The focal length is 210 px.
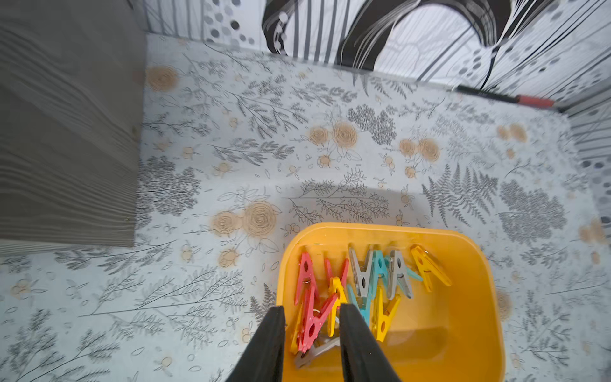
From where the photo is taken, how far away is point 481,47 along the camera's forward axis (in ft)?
1.13

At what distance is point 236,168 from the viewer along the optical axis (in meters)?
0.28

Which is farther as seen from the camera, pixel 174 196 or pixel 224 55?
pixel 224 55

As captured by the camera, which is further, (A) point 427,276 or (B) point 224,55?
(B) point 224,55

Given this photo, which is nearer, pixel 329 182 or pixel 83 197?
pixel 83 197

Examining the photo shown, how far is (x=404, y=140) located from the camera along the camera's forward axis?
344 mm

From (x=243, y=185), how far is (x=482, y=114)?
0.45m

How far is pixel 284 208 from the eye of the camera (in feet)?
0.91

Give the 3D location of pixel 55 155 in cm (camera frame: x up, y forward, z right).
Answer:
(2.2, 14.3, -16.9)

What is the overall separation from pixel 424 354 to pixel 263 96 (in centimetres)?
38.2

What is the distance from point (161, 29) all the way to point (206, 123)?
0.15m

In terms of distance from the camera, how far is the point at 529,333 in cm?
30.4

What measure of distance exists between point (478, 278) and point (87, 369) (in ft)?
1.38

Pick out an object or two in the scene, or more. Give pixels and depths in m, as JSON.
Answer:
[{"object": "storage box", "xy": [463, 314], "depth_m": 0.271}, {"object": "pink clothespin", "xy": [312, 325], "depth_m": 0.231}]

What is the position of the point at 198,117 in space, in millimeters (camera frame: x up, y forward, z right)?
(90, 281, -143)

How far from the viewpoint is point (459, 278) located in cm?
27.7

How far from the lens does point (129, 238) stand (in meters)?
0.23

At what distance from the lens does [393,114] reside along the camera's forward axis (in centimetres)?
35.4
